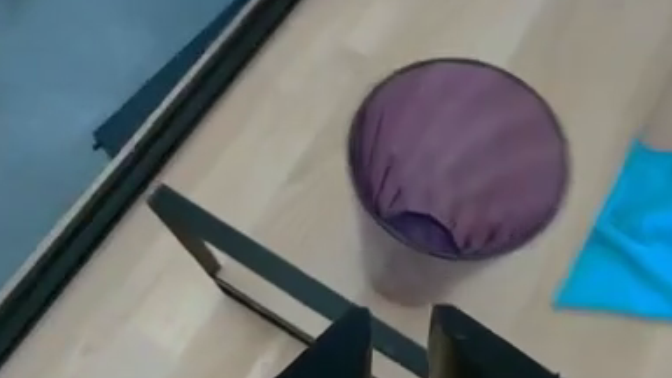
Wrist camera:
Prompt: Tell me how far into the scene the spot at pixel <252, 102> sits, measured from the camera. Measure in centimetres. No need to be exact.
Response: 47

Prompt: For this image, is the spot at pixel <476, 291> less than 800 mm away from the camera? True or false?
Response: True

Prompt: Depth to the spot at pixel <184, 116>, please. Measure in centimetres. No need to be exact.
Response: 45

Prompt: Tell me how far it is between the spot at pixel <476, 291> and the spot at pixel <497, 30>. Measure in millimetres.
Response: 209

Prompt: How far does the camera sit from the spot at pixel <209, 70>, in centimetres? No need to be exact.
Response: 47

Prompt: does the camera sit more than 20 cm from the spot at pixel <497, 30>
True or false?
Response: True

